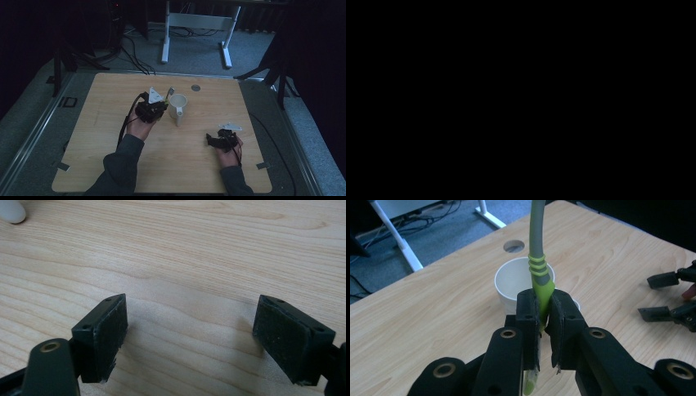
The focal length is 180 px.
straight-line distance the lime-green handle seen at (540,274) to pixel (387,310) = 35.3 cm
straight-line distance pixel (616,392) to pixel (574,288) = 29.9 cm
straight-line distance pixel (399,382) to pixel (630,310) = 36.5 cm
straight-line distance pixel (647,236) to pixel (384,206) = 152.1 cm
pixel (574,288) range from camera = 33.6 cm
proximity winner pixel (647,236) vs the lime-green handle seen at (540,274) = the lime-green handle seen at (540,274)
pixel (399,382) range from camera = 25.4 cm
